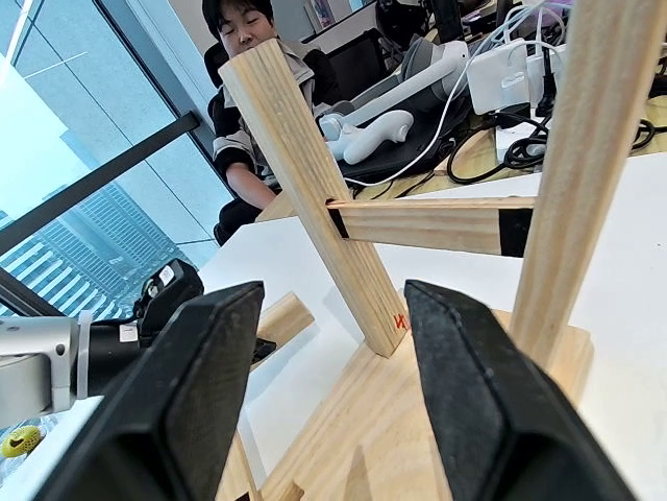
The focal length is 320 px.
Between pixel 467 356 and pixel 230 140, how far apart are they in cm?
112.0

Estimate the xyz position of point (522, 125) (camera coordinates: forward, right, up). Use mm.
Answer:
(409, 243, 185)

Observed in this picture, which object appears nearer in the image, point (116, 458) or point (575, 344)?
point (116, 458)

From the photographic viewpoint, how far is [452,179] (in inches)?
17.18

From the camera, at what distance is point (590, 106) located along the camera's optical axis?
0.273 feet

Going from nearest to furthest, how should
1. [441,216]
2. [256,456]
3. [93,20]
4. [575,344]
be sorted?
[441,216] < [575,344] < [256,456] < [93,20]

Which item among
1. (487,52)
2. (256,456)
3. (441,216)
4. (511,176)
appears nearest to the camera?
(441,216)

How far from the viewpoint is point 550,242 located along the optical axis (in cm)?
11.0

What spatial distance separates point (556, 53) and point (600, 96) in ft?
1.392

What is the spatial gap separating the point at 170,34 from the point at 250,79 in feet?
5.255

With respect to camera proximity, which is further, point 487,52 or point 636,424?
point 487,52

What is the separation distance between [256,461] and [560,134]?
277 millimetres

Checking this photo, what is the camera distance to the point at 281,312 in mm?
284

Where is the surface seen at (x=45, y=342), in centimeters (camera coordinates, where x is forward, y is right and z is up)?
(20.4, -18.6, -4.7)

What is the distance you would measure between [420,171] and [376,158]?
90 millimetres

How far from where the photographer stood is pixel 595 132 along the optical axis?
0.281 ft

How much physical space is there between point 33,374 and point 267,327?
15.4 centimetres

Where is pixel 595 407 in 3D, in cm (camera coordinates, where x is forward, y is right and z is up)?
(17.8, 14.8, -7.8)

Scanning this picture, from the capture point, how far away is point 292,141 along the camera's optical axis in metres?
0.190

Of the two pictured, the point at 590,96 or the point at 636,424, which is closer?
the point at 590,96

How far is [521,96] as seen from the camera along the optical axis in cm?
42.4

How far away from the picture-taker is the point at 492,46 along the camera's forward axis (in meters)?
0.477

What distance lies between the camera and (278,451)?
0.247m
